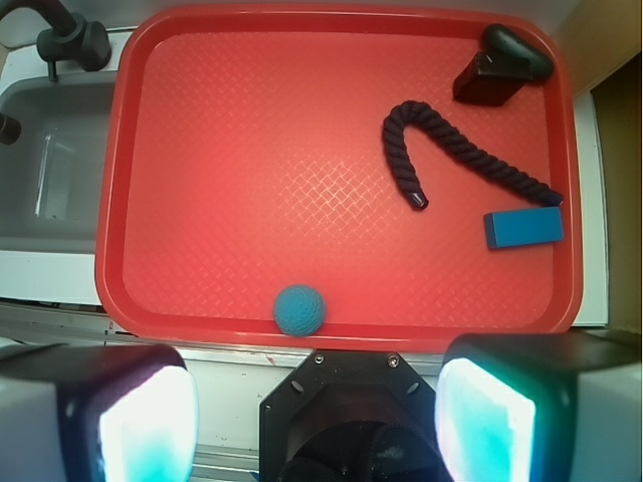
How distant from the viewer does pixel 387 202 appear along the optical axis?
282mm

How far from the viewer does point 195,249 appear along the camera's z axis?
0.280 meters

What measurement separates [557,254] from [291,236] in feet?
0.747

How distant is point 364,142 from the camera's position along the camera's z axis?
288 mm

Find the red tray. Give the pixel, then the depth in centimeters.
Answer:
(112, 201), 27.3 centimeters

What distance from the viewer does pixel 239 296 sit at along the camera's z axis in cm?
27.6

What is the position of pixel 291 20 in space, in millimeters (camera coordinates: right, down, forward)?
(-12, -205, 291)

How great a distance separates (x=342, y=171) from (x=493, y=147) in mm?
137

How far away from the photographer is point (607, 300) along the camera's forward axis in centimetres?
27.2

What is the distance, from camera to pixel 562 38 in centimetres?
27.6

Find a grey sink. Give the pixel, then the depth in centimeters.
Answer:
[50,162], 29.4 centimeters

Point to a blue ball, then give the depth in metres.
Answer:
(299, 310), 0.250 metres

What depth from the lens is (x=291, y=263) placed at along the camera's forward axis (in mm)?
278

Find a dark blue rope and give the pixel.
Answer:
(460, 147)

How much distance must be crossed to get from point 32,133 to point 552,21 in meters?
0.502

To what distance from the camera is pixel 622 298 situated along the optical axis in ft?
0.860

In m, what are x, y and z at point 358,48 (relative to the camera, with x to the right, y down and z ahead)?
(0.048, -0.181, 0.296)

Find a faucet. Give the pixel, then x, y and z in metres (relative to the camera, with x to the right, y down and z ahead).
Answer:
(70, 41), at (-0.207, -0.181, 0.268)

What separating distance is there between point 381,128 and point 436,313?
6.54 inches

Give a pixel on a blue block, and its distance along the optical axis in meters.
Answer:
(522, 227), 0.266 meters
